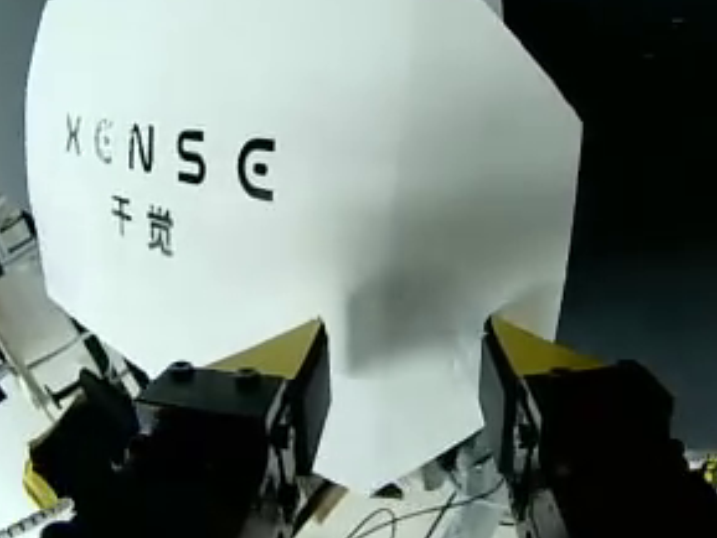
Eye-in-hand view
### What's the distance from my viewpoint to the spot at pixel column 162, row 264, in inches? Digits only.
7.1

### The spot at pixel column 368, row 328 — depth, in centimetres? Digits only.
14.0

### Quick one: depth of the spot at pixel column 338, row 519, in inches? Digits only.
81.6

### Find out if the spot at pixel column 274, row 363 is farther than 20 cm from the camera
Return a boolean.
False

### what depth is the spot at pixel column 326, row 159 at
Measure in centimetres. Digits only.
12.8

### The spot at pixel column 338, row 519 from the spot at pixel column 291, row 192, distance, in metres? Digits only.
2.233

